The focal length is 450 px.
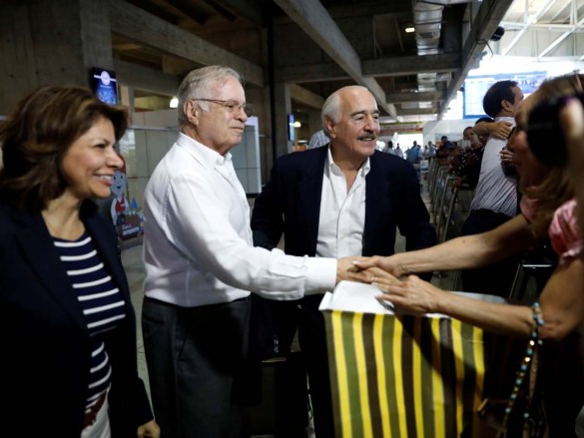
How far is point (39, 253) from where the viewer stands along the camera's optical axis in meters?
1.11

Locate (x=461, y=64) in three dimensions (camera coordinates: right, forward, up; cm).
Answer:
(393, 1046, 358)

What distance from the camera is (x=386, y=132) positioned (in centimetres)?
3424

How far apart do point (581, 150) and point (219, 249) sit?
103cm

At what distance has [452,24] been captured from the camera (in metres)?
10.9

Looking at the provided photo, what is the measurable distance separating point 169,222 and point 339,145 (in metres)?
0.99

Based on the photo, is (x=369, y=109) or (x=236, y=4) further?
(x=236, y=4)

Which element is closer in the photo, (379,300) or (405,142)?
(379,300)

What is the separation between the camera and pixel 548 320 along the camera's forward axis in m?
1.06

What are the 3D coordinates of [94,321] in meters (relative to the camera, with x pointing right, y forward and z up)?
(-0.54, 1.24, -0.28)

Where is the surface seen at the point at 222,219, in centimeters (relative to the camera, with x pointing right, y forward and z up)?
(-22, 143, 0)

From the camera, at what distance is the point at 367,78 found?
1235 centimetres

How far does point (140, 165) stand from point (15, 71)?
2439 mm

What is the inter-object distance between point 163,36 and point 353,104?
656 centimetres

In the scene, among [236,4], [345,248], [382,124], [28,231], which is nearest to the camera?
[28,231]

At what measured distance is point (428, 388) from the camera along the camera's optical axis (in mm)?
1189

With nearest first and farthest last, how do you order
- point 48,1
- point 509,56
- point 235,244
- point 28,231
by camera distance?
1. point 28,231
2. point 235,244
3. point 48,1
4. point 509,56

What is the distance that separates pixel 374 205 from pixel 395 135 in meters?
28.8

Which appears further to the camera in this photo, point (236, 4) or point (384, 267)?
point (236, 4)

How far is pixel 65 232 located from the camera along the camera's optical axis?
1252 millimetres

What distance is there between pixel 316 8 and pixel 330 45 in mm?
1087

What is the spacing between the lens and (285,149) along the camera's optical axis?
477 inches

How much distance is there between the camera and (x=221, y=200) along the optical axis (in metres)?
1.53
